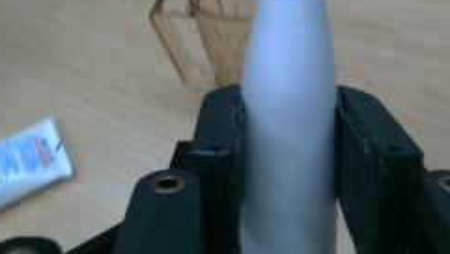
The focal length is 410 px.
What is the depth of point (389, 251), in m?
0.08
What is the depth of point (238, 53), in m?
0.23
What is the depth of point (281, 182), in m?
0.09
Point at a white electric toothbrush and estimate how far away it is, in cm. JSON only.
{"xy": [286, 101], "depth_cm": 8.9}
